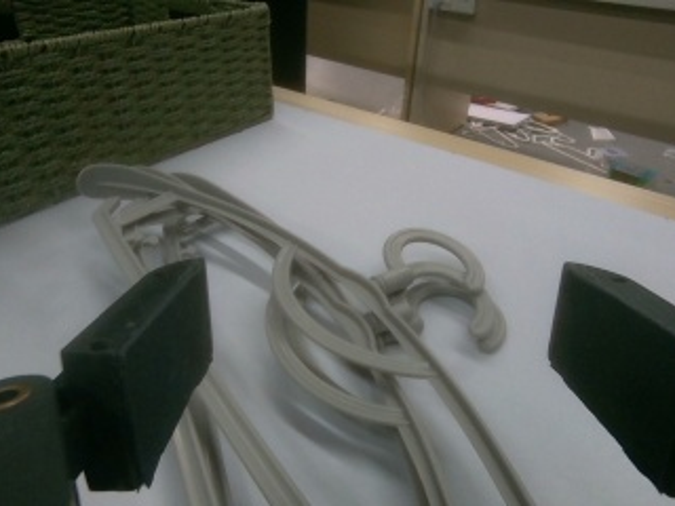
Can you tell how far pixel x=437, y=125 is from the camera? [millimeters] Roughly is fine. Spell it out.
two thousand one hundred ten millimetres

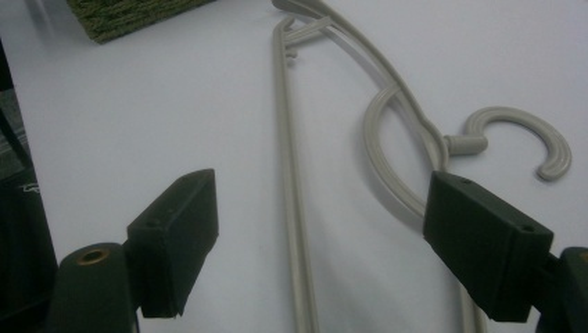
Can you tell how far pixel x=147, y=67 is from the camera? [millimeters] Roughly is fine. Spell it out.
two hundred seventy millimetres

